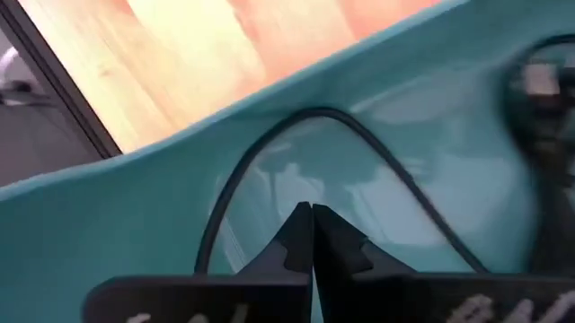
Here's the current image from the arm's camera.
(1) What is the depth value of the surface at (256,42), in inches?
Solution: 5.9 in.
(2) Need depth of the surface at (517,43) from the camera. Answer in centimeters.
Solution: 13.0 cm.
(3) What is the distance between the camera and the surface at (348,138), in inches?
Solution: 6.0 in.
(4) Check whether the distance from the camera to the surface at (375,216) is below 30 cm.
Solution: Yes.
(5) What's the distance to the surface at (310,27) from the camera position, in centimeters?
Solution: 14.3 cm.
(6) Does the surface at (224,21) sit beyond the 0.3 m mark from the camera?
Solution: No.
